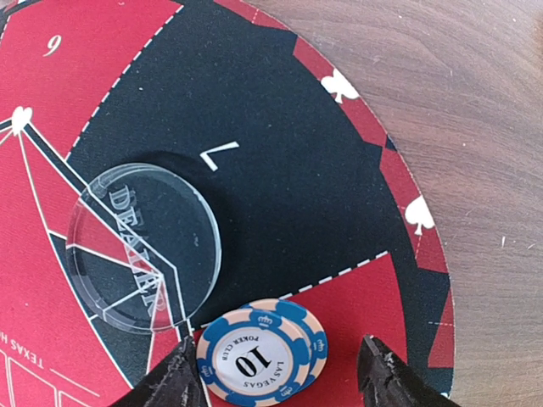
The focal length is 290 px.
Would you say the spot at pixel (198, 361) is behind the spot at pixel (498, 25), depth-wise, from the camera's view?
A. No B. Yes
A.
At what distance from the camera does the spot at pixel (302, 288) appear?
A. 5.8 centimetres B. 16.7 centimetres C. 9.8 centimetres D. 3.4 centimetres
C.
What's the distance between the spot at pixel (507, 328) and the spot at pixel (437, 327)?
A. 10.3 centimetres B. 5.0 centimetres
B.
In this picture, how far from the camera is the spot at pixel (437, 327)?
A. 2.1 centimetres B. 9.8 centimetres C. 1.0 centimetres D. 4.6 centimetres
B.
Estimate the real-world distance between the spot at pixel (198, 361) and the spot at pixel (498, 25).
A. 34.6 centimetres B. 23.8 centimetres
B.
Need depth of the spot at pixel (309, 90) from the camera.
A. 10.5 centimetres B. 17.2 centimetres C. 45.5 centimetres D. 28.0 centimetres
A.
